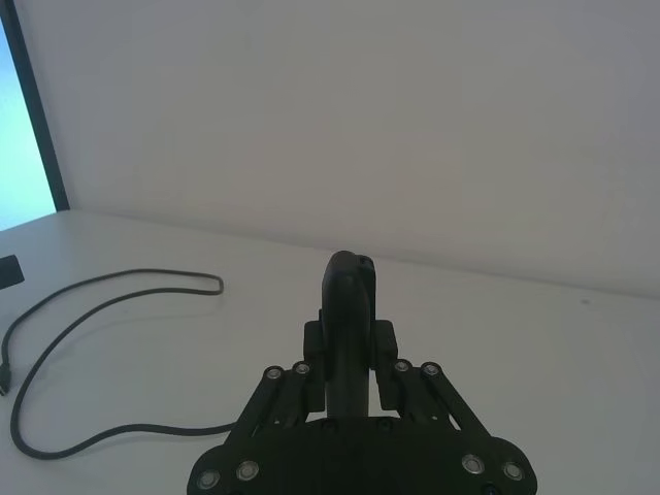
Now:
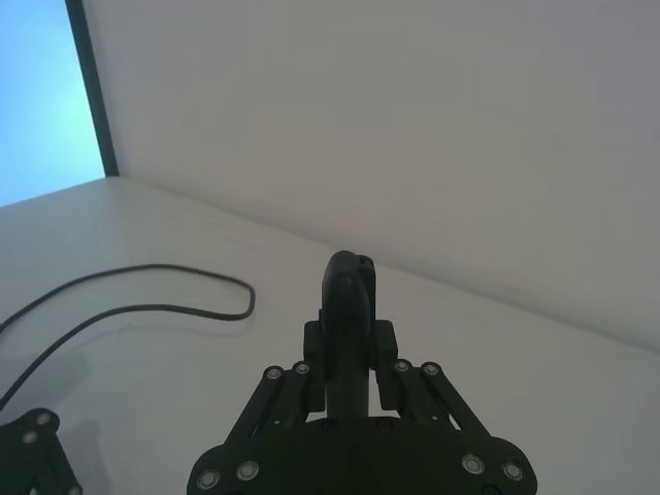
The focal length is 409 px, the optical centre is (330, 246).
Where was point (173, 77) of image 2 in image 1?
[124, 121]
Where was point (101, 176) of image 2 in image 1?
[52, 212]
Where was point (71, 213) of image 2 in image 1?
[37, 247]
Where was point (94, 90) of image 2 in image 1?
[43, 137]
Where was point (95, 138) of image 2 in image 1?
[45, 181]
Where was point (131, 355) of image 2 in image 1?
[130, 335]
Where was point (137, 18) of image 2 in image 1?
[87, 73]
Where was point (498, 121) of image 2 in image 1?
[387, 131]
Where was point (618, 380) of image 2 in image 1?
[491, 299]
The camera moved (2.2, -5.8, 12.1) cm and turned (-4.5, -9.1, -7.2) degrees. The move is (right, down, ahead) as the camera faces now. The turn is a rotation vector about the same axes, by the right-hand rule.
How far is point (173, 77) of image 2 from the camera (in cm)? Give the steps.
Match in image 1: (124, 121)
Lens distortion: small
Corrected for the turn = (124, 121) rotated by (4.5, 9.1, 7.2) degrees = (213, 74)
Shift in x = 213 − 173 = 40 px
Pixels from centre = 213 − 330 = -117 px
Depth = (focal length × move right − pixels from centre × move ahead) ÷ shift = (409 × 2.2 − (-117) × 12.1) ÷ 40 = (899.8 − (-1415.7)) ÷ 40 = 2315.5 ÷ 40 = 57.9 cm
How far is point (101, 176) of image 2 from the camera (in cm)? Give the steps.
Match in image 1: (52, 212)
Lens distortion: small
Corrected for the turn = (52, 212) rotated by (4.5, 9.1, 7.2) degrees = (143, 155)
Shift in x = 143 − 101 = 42 px
Pixels from centre = 143 − 330 = -187 px
Depth = (focal length × move right − pixels from centre × move ahead) ÷ shift = (409 × 2.2 − (-187) × 12.1) ÷ 42 = (899.8 − (-2262.7)) ÷ 42 = 3162.5 ÷ 42 = 75.3 cm
